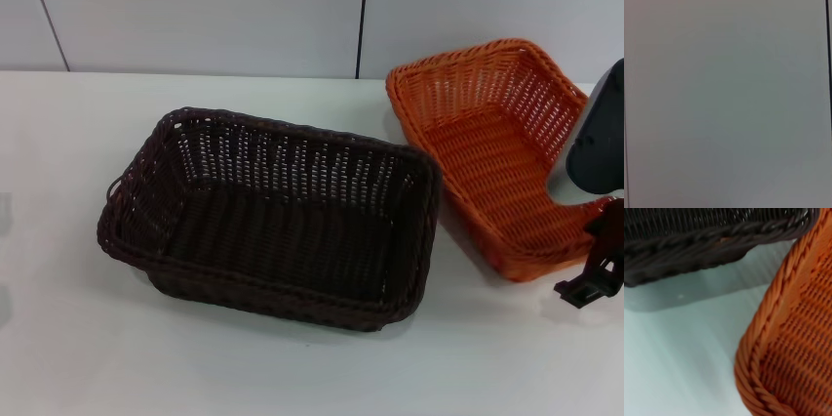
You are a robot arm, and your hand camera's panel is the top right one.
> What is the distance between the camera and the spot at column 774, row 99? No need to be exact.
18 in
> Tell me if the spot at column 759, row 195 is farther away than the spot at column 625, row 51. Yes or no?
No
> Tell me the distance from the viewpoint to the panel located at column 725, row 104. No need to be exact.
19 in
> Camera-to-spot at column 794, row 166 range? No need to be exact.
17 in
